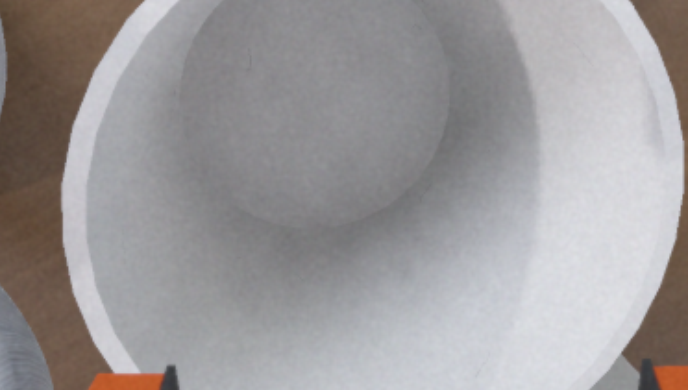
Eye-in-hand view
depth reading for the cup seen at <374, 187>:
22 centimeters
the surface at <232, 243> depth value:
20 centimeters
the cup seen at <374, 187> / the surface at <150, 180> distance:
6 centimeters
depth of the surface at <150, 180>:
18 centimeters
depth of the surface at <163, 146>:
19 centimeters
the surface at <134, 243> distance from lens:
16 centimeters
